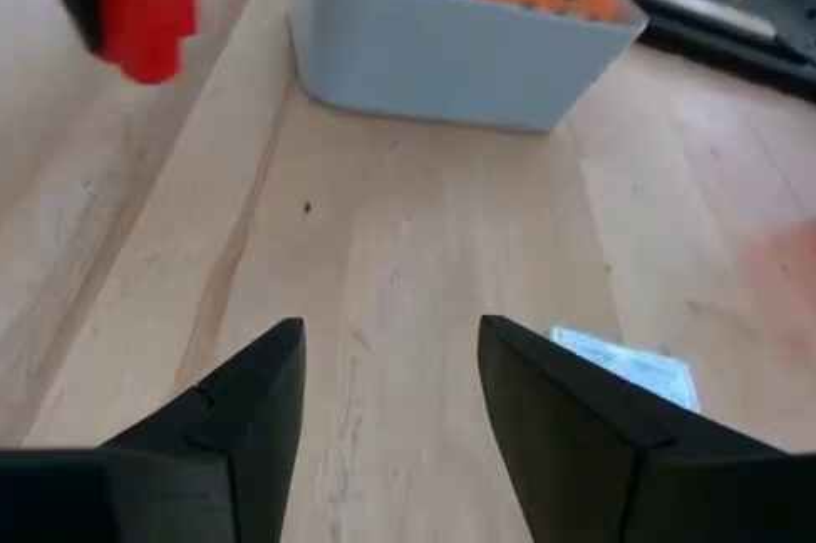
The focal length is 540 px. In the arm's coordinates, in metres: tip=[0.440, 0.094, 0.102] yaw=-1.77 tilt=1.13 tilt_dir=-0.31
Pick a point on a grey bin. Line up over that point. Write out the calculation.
Grey bin: pixel (414, 51)
Spot straight below the gripper: (300, 500)
Error right in the image ~ 0.039 m
Error up in the image ~ 0.210 m
Image right, in the arm's axes = (cos(yaw), sin(yaw)) = (cos(-1.77), sin(-1.77)) = (-0.198, -0.980)
Image up, in the arm's axes = (-sin(yaw), cos(yaw)) = (0.980, -0.198)
Move = error right * image right + error up * image up = 0.039 * (-0.198, -0.980) + 0.210 * (0.980, -0.198) = (0.198, -0.080) m
Goal = tip + move = (0.440, 0.094) + (0.198, -0.080) = (0.638, 0.014) m
Distance to move = sqrt(0.198**2 + (-0.080)**2) = 0.214 m
Lined up before the move (within 0.02 m)? 0.214 >= 0.02, so no
